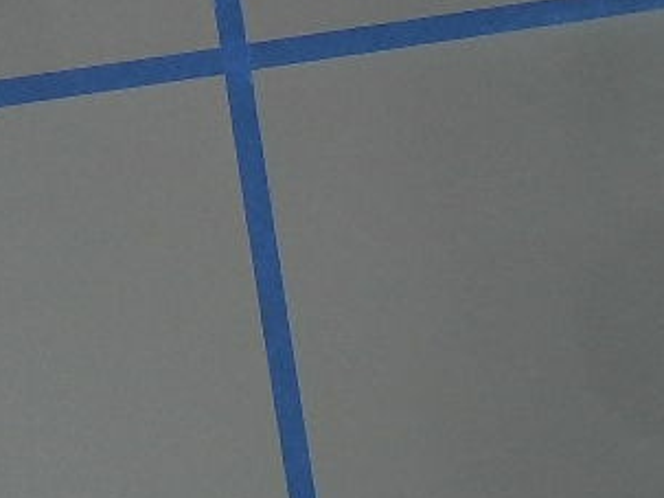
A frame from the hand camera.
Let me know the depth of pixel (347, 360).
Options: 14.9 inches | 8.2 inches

14.9 inches

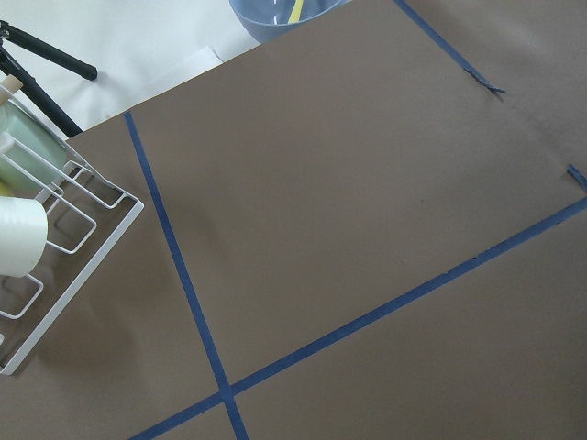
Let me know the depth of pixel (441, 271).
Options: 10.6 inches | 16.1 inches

16.1 inches

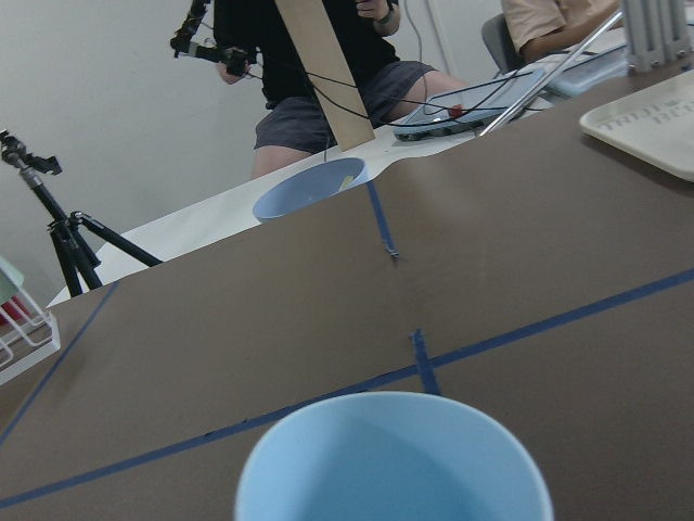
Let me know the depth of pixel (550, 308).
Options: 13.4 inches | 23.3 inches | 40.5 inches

13.4 inches

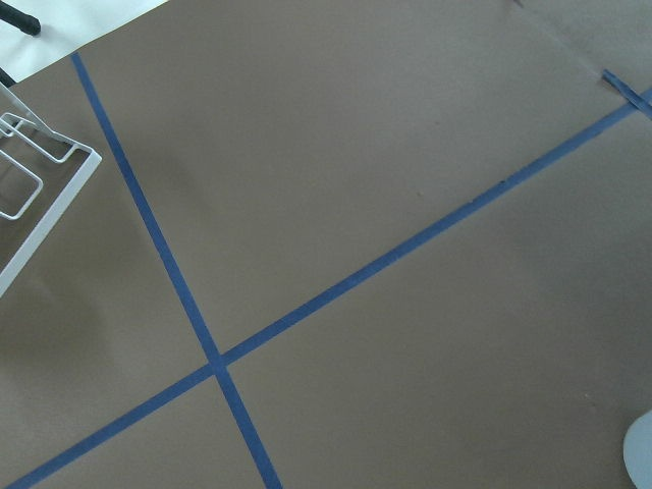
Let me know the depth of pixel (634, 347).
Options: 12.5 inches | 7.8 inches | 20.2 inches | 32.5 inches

12.5 inches

